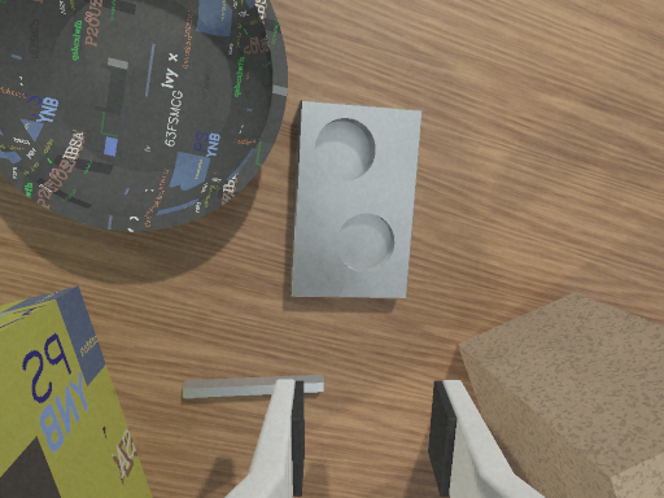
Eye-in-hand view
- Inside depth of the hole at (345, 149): 0.9 cm
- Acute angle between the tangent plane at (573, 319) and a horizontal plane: 90°
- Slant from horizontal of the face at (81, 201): 68°
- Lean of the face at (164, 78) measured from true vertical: 90°
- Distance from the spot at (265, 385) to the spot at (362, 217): 7.6 cm
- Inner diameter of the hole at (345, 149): 2.3 cm
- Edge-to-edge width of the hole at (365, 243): 2.3 cm
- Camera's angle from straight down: 12°
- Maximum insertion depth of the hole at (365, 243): 0.5 cm
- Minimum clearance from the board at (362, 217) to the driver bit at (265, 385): 3.4 cm
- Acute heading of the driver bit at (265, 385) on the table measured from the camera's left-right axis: 1°
